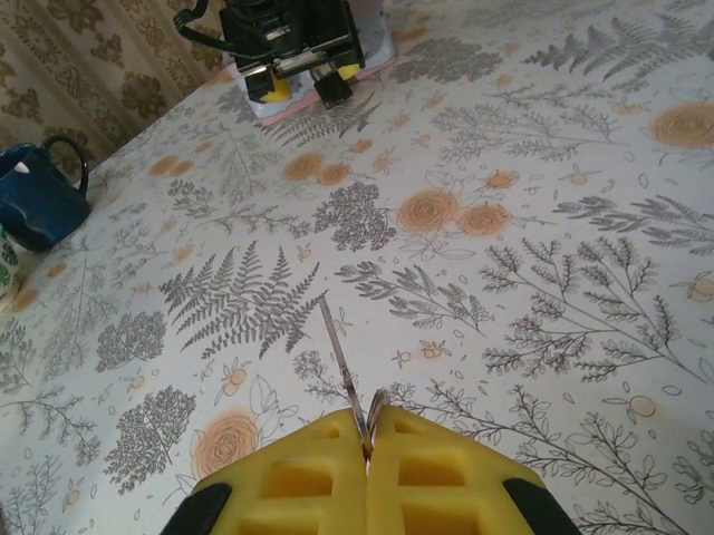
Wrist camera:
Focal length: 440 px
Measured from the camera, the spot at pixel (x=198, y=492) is 6.2 cm away.
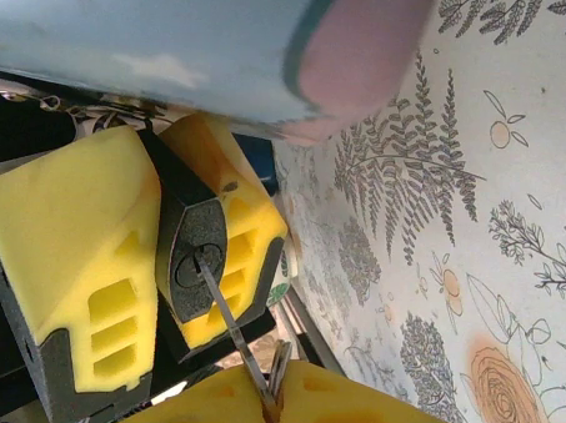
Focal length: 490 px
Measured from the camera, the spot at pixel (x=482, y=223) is 15.6 cm away.
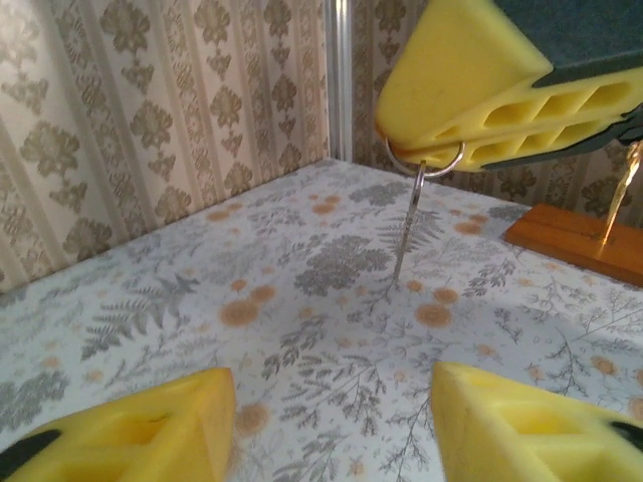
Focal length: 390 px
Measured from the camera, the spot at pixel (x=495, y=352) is 38.5 cm away.
